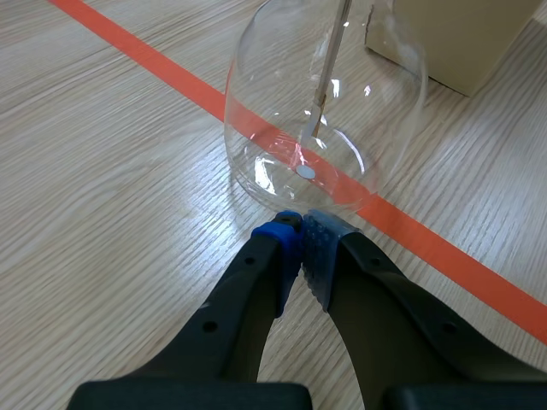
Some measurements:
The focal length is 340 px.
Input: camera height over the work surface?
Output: It's 157 mm up.
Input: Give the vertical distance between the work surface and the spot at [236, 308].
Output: It's 70 mm up.
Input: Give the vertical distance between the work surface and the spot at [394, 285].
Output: It's 69 mm up.
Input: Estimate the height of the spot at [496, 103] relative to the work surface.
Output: It's 0 mm up.
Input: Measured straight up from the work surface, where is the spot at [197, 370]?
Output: It's 82 mm up.
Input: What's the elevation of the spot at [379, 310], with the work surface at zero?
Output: Its height is 62 mm.
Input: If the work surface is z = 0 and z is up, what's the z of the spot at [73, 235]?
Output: It's 0 mm up.
